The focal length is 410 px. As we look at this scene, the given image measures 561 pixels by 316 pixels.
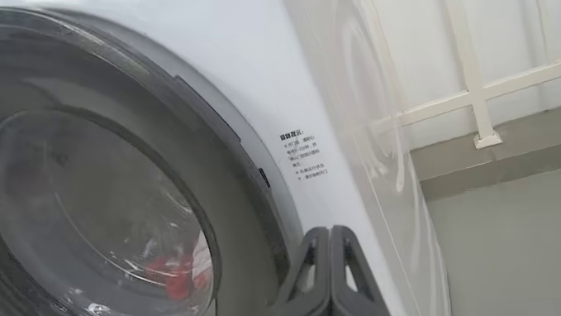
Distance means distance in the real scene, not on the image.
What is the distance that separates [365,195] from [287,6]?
0.18 metres

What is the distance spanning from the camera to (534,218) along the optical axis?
0.91 m

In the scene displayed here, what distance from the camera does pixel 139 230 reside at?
0.61 meters

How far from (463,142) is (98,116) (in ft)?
4.05

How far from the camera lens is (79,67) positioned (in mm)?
356

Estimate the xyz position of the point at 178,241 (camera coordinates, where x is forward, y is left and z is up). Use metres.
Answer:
(0.611, 0.153, -0.127)

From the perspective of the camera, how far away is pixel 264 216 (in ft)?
1.13

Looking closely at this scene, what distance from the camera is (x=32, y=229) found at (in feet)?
1.84

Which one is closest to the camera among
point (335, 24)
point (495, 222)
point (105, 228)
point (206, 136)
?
point (206, 136)

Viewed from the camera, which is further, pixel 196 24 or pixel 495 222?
pixel 495 222

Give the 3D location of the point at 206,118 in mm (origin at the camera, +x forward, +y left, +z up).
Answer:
(336, 58, 30)

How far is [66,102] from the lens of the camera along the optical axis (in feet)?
1.30

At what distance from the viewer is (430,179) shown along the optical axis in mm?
1199

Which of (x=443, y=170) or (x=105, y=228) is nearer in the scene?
(x=105, y=228)

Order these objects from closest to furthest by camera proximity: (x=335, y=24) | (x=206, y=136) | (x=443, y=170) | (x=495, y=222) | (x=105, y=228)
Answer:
(x=206, y=136), (x=335, y=24), (x=105, y=228), (x=495, y=222), (x=443, y=170)

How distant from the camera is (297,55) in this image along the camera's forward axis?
1.102ft

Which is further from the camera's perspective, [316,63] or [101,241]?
[101,241]

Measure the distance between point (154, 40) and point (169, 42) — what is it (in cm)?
1.4

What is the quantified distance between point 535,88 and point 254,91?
1.24 meters

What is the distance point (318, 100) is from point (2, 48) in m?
0.27

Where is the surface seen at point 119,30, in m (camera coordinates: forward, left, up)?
(0.374, 0.137, 0.108)

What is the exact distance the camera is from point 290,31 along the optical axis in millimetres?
331

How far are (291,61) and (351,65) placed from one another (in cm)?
16.9
